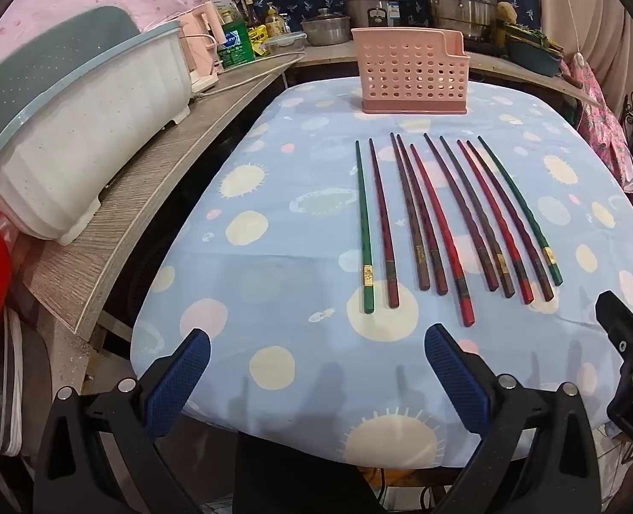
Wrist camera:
The pink holder at pixel <413, 70> sits 30.6 cm from the camera.
Measured from the camera, the spot at pixel <380, 158> is 30.0 cm away.
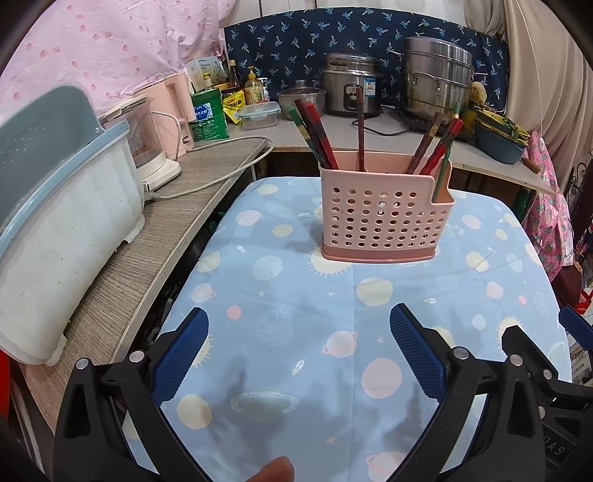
The steel steamer pot at pixel <437, 85> sits 50.8 cm from the camera.
Measured from the camera, the rice cooker at pixel <350, 89> is 68.2 cm away.
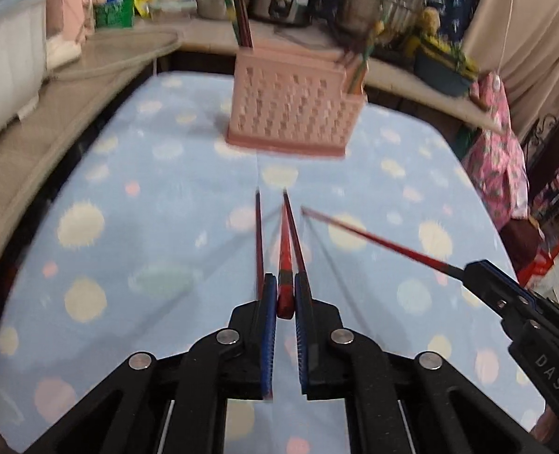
The pink utensil basket at pixel <294, 114> sits 36.4 cm from the camera.
Measured from the camera, the spot at pixel <273, 251> is 30.8 cm away.
